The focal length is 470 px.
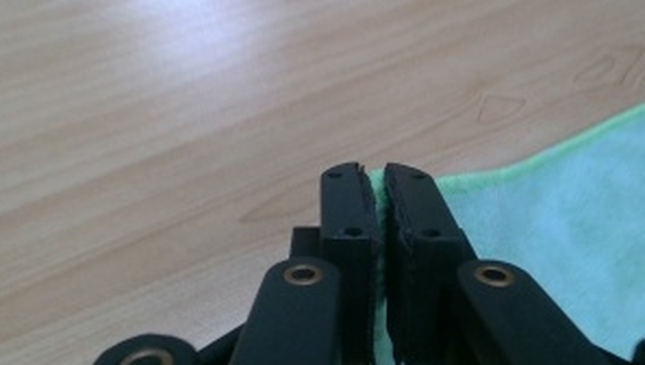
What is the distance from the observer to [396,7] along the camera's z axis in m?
0.277

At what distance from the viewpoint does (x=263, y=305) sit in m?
0.069

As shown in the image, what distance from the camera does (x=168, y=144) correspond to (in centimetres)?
21.1

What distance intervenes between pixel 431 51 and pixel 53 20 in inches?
7.76

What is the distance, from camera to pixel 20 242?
18.1cm

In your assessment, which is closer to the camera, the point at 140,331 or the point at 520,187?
the point at 140,331

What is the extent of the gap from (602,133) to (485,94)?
0.203 ft

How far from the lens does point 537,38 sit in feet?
0.893

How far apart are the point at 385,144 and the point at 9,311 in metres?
0.162

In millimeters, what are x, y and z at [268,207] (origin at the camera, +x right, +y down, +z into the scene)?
(-22, 11, 197)

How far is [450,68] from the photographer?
252mm

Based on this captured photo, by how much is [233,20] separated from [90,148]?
4.08 inches

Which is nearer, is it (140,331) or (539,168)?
(140,331)

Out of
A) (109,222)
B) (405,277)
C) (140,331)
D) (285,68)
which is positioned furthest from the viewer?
(285,68)

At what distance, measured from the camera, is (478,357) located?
0.215 ft

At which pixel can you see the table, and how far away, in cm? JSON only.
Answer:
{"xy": [96, 114], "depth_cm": 21.8}

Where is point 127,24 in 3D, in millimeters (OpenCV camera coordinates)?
(-101, -81, 252)

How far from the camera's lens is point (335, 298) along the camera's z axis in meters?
0.071
